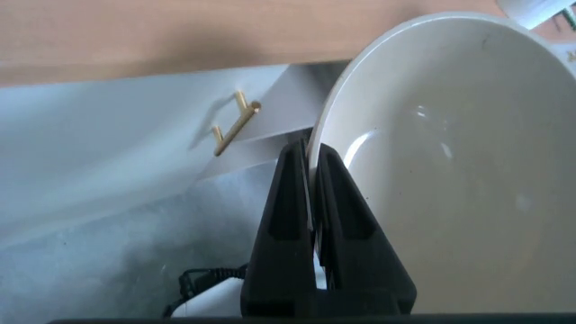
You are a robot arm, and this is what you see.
In this image, the depth of point (23, 301) is roughly 65.5cm.
Looking through the camera, point (568, 249) is about 13.8cm away.
Point (30, 61) appears at a camera distance of 11.7cm.
Point (30, 61) and point (23, 301) sit about 80.3cm from each other.
The camera sees point (193, 58) at a depth of 15.6cm.
The distance from the camera to point (122, 24) comes out to 14.2cm.
From the lens, point (131, 29) is about 14.3cm away.
